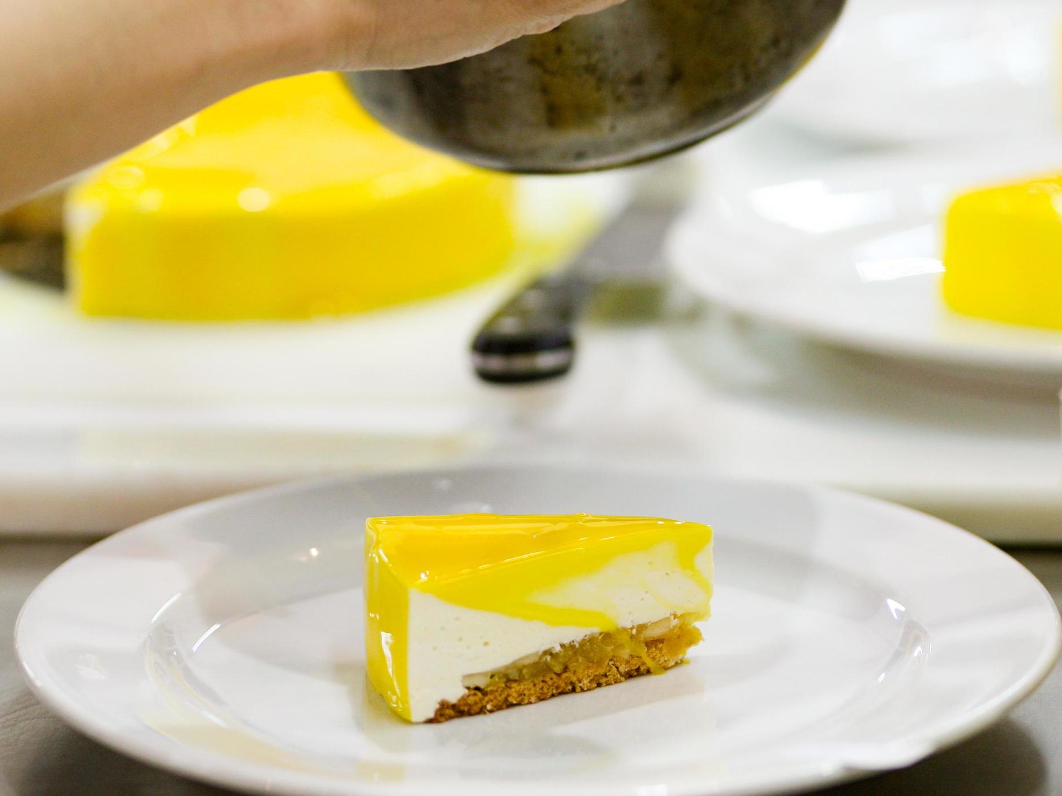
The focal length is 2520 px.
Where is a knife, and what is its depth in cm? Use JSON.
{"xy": [570, 285], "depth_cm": 83.4}
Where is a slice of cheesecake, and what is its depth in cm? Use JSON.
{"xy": [526, 606], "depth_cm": 61.9}
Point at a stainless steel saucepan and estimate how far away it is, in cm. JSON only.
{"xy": [673, 11], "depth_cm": 68.1}
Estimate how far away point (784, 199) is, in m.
0.877
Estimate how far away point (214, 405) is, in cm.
79.9
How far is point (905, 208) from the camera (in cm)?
87.2
